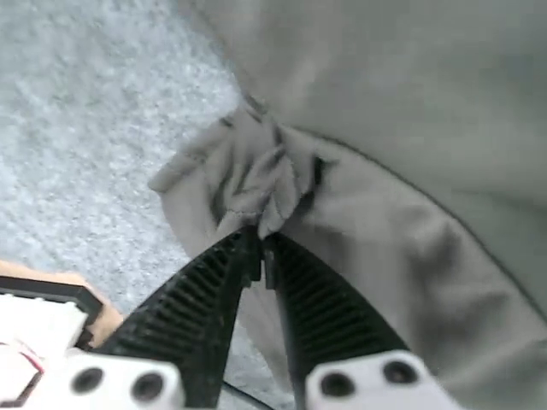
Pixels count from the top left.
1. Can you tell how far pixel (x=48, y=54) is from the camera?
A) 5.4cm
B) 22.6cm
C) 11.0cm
C)
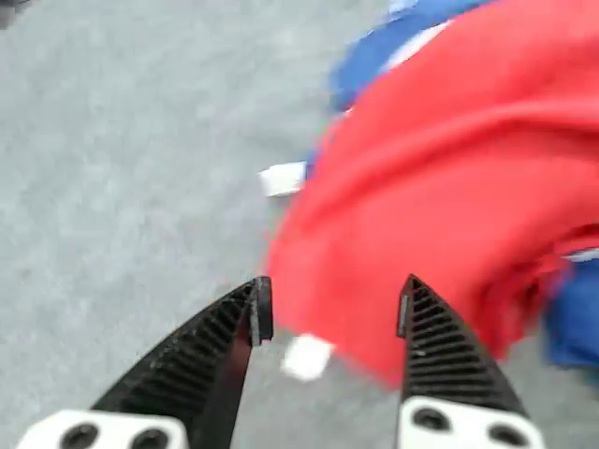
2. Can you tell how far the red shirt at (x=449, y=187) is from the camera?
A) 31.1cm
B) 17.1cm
B)
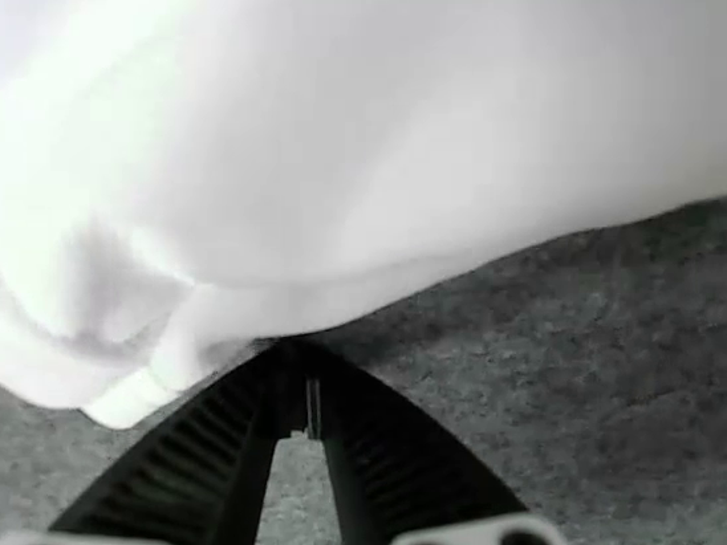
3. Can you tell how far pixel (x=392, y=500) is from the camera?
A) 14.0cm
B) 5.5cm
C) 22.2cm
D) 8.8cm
D)
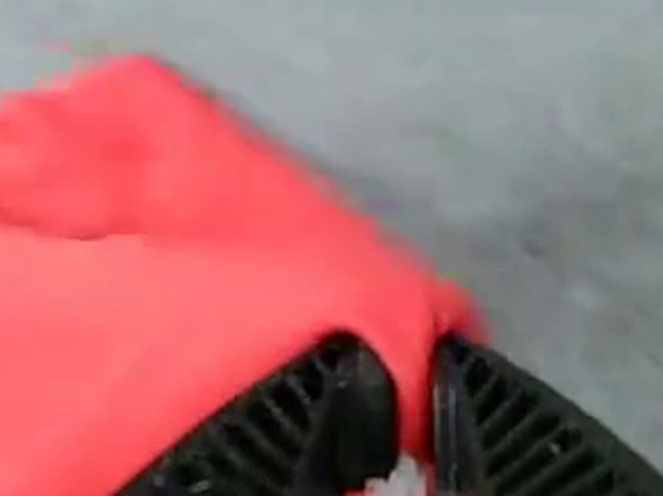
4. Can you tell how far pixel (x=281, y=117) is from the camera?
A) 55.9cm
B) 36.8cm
B)
